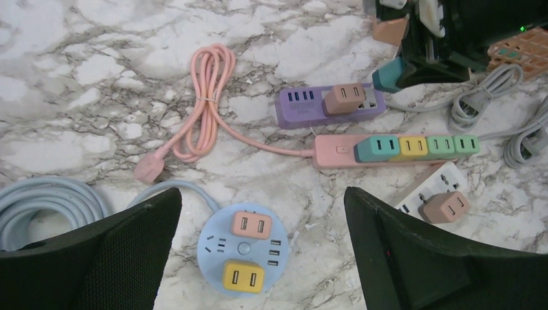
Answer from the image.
Q: With x increasing to the right across the image, is the x-coordinate of the plug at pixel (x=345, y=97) greater than that of the yellow adapter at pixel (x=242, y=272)?
A: yes
Q: If the plug were exchanged with the yellow adapter, would the plug have to travel leftward in the camera's view?
A: yes
